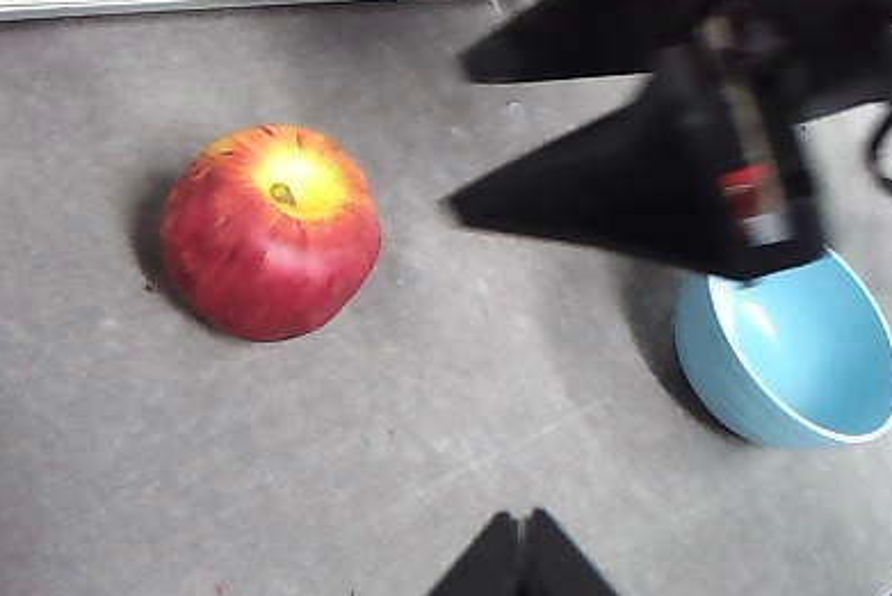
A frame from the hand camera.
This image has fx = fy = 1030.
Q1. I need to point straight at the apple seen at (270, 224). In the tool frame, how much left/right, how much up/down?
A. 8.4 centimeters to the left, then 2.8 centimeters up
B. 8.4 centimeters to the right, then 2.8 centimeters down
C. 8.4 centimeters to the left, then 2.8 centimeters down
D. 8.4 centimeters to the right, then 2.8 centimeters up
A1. C.

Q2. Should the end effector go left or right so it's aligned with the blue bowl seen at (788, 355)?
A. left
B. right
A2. B.

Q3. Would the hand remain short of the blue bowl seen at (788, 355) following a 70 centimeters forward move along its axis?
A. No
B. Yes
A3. A.

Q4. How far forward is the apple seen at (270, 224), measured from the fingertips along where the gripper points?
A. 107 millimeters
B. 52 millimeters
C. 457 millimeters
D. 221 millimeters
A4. D.

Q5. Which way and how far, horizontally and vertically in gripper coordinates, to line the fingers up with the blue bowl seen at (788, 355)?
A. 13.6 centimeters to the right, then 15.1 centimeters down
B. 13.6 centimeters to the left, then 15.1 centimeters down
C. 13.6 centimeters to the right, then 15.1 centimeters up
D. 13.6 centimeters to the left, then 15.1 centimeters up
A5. A.

